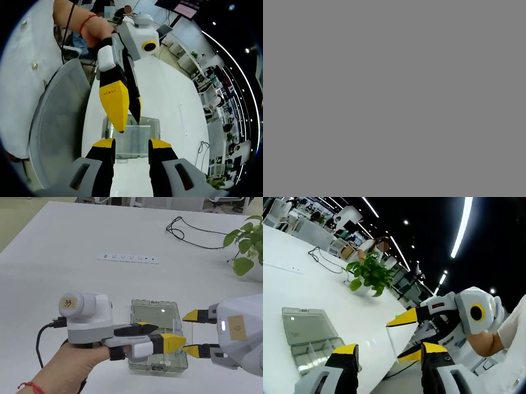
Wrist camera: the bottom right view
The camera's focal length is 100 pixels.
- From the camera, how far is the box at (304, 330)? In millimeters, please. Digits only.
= 174
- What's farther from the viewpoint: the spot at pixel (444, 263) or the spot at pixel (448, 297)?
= spot at pixel (444, 263)
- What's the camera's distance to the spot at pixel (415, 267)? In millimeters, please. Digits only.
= 2077
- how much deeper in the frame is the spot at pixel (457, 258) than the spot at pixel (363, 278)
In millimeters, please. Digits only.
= 2249
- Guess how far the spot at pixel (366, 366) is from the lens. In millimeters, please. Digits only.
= 273
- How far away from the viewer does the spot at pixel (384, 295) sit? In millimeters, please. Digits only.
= 1315
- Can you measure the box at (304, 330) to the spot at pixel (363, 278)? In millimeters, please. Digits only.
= 501
